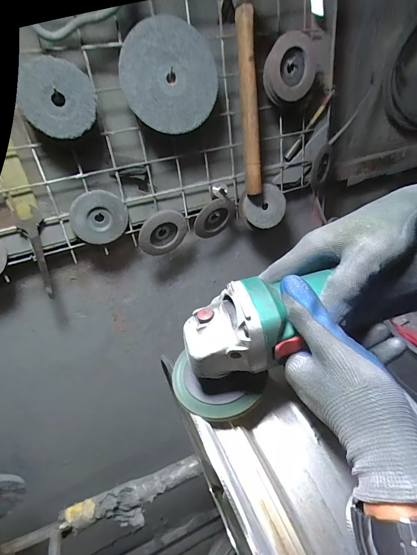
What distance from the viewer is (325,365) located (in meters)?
0.23

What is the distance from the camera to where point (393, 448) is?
0.20 m

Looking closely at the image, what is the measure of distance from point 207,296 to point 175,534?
0.87m

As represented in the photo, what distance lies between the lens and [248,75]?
0.48 meters

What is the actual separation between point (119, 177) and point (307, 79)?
37.6cm

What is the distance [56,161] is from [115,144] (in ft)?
0.31

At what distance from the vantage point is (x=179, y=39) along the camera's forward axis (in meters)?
0.44

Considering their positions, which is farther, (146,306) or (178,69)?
(146,306)

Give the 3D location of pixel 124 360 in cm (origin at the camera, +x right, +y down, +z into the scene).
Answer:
(-19.2, 19.1, 70.3)

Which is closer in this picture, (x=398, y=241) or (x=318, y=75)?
(x=398, y=241)

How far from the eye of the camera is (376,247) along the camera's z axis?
9.93 inches

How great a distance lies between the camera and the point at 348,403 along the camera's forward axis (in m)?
0.21

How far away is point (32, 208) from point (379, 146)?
800 millimetres

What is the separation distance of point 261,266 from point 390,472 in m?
0.59

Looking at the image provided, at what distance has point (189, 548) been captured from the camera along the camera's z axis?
41.00 inches

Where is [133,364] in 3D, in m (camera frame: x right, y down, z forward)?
(-0.174, 0.203, 0.716)

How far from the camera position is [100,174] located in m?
0.51

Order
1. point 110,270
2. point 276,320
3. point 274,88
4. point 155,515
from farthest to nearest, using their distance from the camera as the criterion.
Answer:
1. point 155,515
2. point 110,270
3. point 274,88
4. point 276,320

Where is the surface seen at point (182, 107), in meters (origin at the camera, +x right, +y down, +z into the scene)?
(-0.039, -0.263, 0.474)

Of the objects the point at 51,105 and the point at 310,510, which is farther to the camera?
the point at 51,105

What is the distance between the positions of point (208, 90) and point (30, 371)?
2.038ft

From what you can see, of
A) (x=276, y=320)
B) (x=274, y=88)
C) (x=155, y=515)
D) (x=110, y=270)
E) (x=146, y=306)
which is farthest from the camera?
(x=155, y=515)

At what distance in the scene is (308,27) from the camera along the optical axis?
20.11 inches
